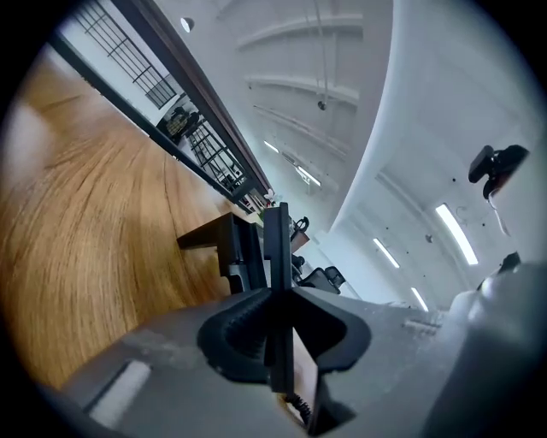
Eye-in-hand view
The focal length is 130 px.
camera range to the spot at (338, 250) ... 14.4 feet
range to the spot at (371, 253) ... 13.3 feet
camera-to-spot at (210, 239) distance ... 0.5 feet
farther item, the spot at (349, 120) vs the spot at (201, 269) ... the spot at (349, 120)
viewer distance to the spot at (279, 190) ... 17.8 feet
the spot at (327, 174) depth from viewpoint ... 13.8 feet
